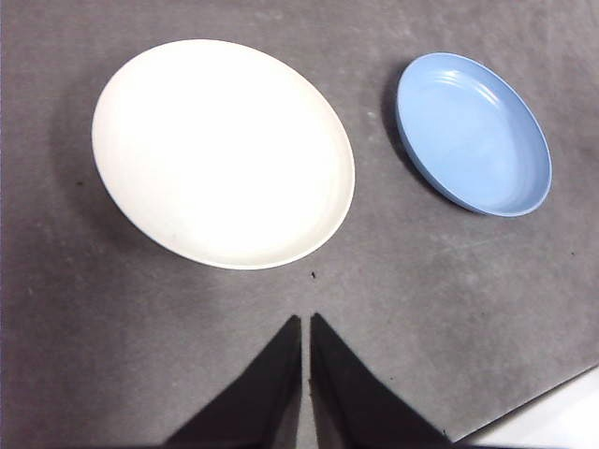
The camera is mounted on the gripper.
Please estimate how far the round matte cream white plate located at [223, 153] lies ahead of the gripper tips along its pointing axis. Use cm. 24 cm
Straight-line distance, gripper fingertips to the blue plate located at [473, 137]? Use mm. 420 mm
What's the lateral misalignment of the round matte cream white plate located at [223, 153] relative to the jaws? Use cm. left by 7 cm
